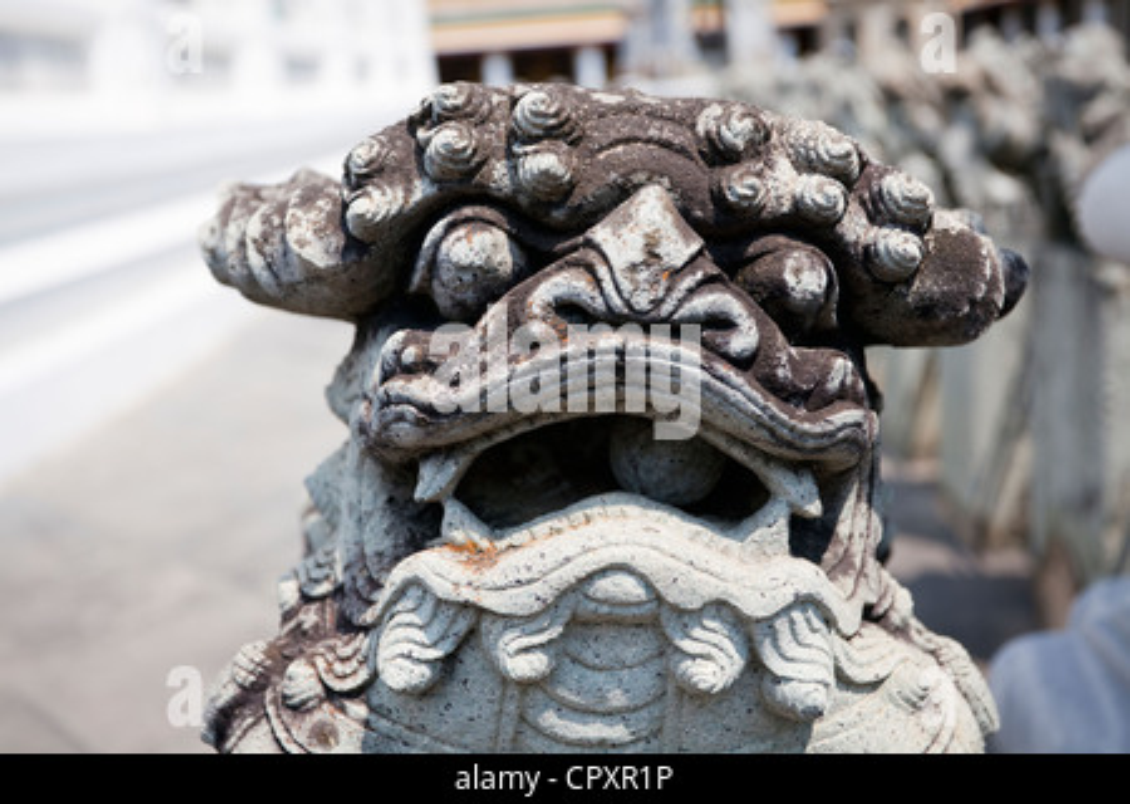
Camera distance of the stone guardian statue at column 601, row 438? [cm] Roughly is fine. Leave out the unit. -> 78
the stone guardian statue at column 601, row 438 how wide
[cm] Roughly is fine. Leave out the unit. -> 38
